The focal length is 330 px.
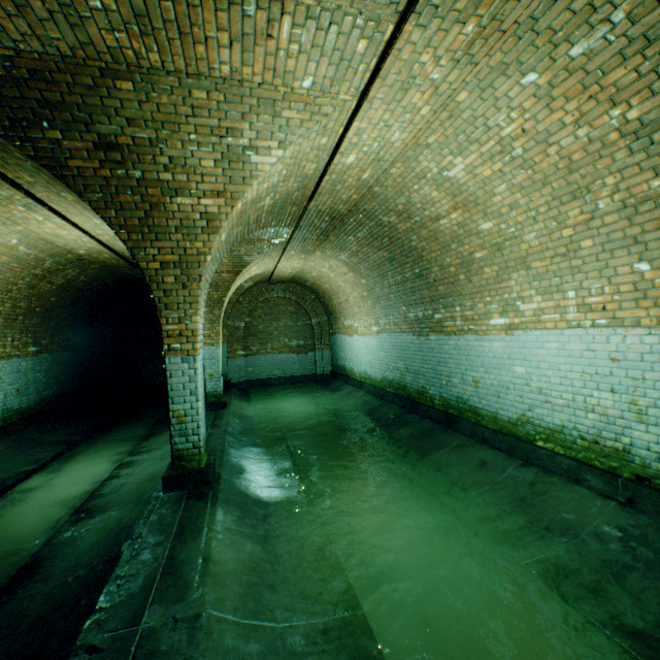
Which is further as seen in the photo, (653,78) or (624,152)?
(624,152)

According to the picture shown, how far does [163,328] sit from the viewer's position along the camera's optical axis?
4492mm

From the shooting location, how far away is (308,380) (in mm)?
15273

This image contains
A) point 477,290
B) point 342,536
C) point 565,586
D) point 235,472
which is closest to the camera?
point 565,586

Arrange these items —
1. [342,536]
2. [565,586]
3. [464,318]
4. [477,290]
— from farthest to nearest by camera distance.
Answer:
[464,318], [477,290], [342,536], [565,586]

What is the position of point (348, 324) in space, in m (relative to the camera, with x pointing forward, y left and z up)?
(12.44, -0.68, 0.21)

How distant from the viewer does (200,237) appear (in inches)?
170

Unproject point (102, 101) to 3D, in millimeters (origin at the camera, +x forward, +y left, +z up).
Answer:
(3057, 2106, 2116)

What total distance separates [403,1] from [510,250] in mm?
3331

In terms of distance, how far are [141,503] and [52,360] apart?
8.38 meters

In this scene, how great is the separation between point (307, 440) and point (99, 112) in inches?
264

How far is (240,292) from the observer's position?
1327 centimetres

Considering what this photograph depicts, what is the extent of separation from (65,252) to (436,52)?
8984 millimetres

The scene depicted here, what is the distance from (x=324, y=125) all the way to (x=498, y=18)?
179 cm

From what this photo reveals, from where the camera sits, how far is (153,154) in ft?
11.7

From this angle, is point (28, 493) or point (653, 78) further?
point (28, 493)

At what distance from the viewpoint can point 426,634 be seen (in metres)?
2.68

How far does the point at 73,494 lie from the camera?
561 cm

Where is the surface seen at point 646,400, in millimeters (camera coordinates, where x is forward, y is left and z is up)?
(3408, -3264, -730)

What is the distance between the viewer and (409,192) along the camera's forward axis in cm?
526

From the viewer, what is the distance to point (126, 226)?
4035mm

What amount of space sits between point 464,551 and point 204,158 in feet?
17.2

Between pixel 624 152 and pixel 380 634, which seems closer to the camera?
pixel 380 634
